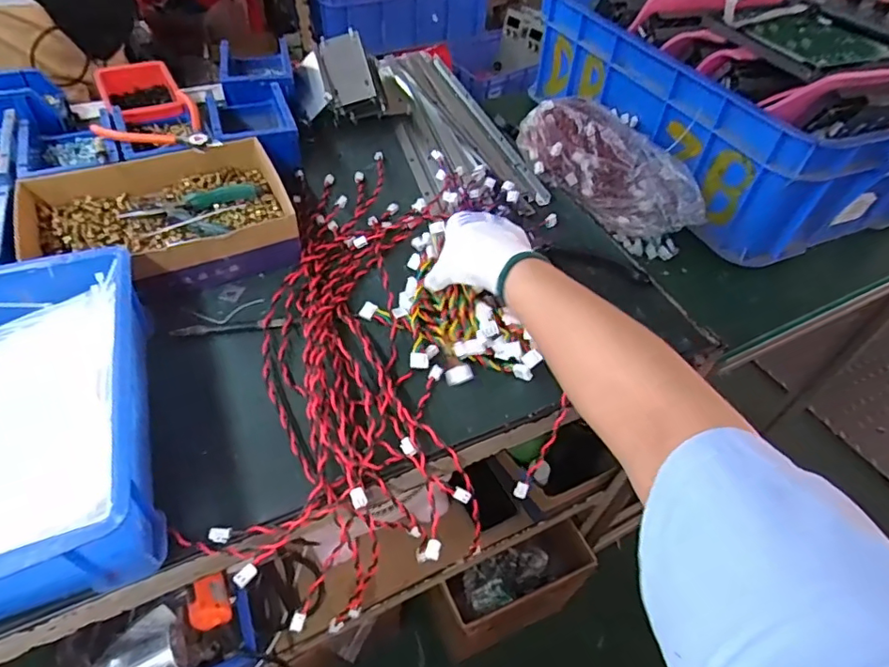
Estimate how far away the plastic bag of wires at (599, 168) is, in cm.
74.2
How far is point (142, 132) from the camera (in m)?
0.644
